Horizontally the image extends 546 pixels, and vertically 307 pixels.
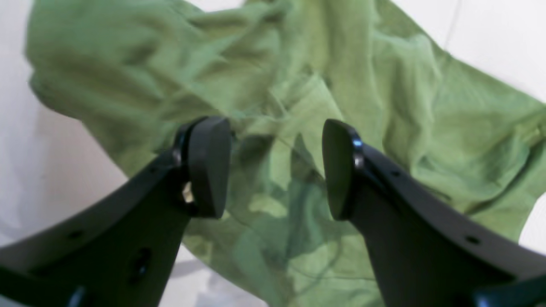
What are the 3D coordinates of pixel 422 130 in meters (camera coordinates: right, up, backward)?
(0.129, 0.020, -0.202)

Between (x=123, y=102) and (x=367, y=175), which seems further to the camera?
(x=123, y=102)

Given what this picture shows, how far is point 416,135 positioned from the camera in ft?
0.665

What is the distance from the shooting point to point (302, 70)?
0.684 feet

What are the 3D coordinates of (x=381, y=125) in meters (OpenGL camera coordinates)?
(0.097, 0.025, -0.211)

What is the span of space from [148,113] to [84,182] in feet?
0.298

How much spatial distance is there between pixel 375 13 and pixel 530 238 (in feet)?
0.860

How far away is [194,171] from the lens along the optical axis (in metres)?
0.084

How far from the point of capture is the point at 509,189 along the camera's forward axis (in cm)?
21.5

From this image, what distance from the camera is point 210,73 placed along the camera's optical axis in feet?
0.670

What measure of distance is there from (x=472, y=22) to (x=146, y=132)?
0.995ft

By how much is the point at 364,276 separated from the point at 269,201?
4.52 inches

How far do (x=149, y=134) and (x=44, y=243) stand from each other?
0.568 ft

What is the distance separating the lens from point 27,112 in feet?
0.691

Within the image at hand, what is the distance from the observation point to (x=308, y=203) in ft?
0.699

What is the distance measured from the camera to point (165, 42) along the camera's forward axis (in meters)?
0.201

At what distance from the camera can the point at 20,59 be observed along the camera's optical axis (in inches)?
8.09

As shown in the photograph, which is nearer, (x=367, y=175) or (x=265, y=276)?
(x=367, y=175)

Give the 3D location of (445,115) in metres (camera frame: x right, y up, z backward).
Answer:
(0.155, 0.035, -0.209)

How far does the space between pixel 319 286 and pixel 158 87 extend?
0.761ft
